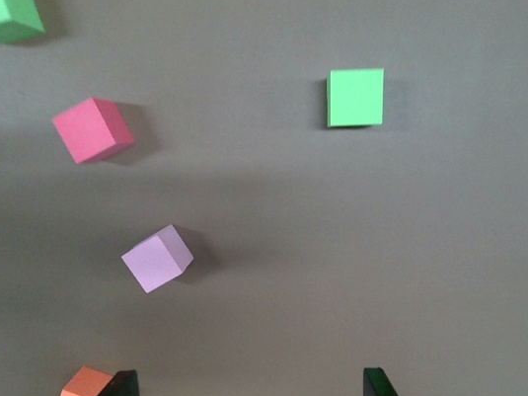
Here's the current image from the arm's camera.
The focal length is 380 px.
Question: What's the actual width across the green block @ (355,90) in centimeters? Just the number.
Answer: 6.1

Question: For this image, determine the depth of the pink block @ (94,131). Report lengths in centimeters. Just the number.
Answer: 46.3

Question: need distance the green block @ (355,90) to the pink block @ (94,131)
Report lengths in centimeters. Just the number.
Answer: 31.6

